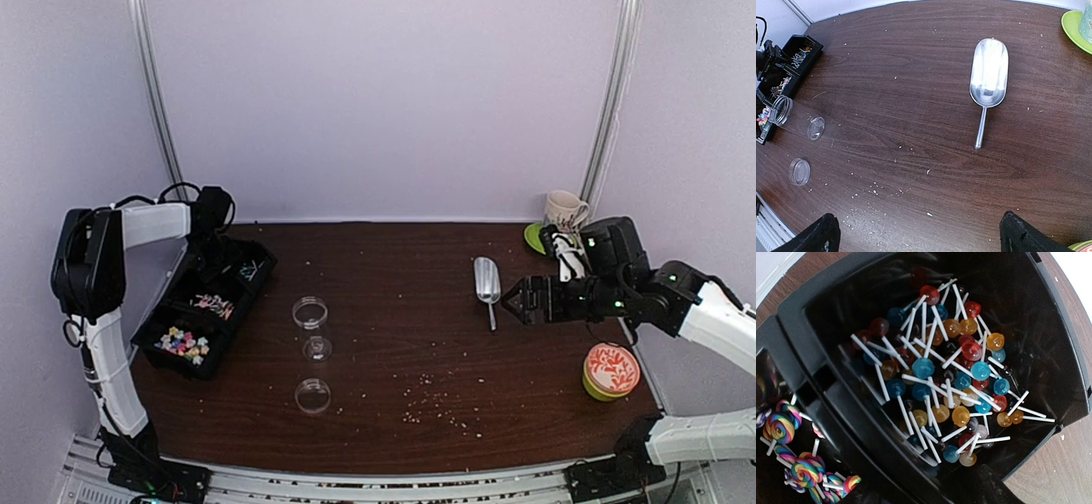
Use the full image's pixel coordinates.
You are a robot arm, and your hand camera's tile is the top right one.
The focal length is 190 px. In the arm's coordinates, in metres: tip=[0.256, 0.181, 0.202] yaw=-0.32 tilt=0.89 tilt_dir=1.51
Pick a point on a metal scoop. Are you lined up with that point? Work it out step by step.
Metal scoop: pixel (988, 70)
Going straight down, the gripper lands at: (959, 212)
Error right in the image ≈ 0.074 m
Error up in the image ≈ 0.199 m
Image right, in the arm's axes = (cos(yaw), sin(yaw)) = (cos(-0.32), sin(-0.32)) = (0.949, -0.315)
Image up, in the arm's axes = (-sin(yaw), cos(yaw)) = (0.315, 0.949)
Move = error right × image right + error up × image up = 0.074 × (0.949, -0.315) + 0.199 × (0.315, 0.949) = (0.133, 0.166) m
Target = tip + move = (0.256, 0.181) + (0.133, 0.166) = (0.389, 0.347) m
Length of the move = √(0.133² + 0.166²) = 0.213 m
Lined up (within 0.02 m)? 0.213 ≥ 0.02, so no
